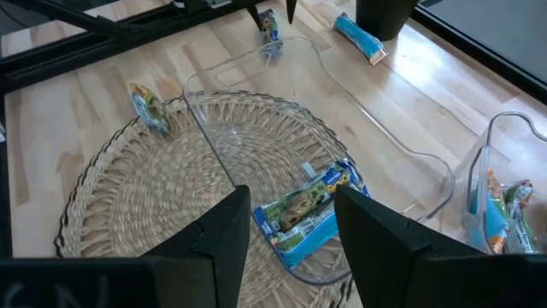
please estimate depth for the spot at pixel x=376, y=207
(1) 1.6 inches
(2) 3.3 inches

(2)

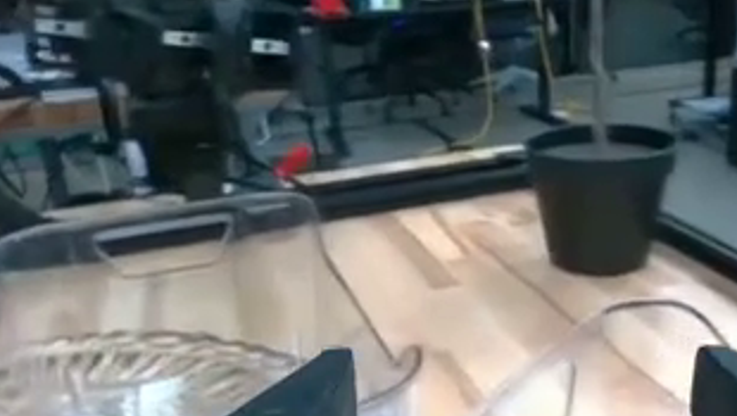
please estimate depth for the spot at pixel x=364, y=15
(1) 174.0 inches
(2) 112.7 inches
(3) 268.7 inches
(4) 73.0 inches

(1)

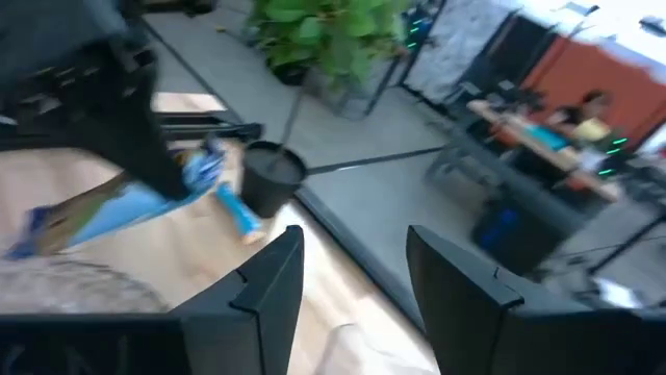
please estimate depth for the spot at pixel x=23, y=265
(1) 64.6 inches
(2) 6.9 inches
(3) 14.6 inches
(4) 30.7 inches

(3)

